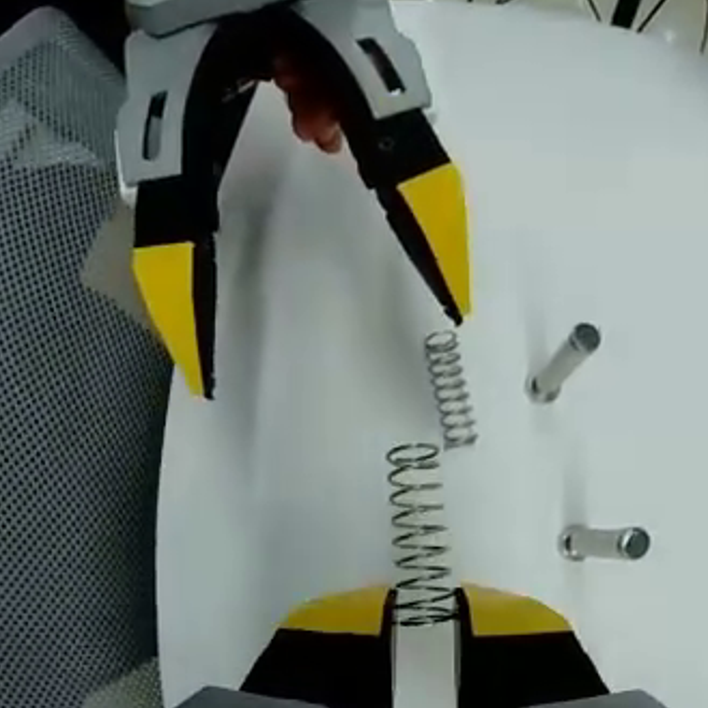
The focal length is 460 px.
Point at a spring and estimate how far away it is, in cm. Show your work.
Position in the image: (442, 345)
Endpoints: (437, 332), (462, 445)
Apparent span = sqrt((462 - 437)**2 + (445 - 332)**2) = 116 px
True span ~ 5.7 cm
Depth = focal length * true span / apparent span = 460 * 5.7 / 116 = 22.6 cm
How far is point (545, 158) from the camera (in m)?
0.265
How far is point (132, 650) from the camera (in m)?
0.187
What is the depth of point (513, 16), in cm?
33.9
